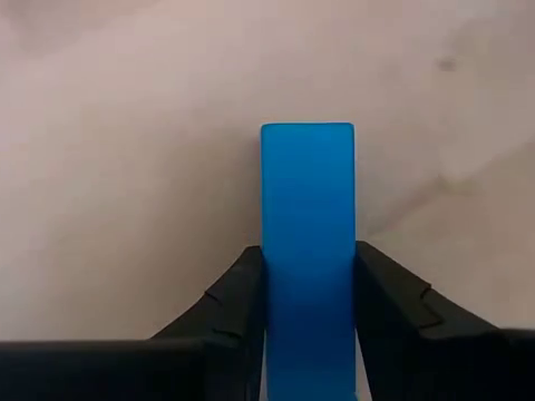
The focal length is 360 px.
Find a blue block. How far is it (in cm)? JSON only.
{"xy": [308, 149], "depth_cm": 9.1}
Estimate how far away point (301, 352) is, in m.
0.092
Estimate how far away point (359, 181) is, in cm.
11.7
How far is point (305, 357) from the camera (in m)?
0.092
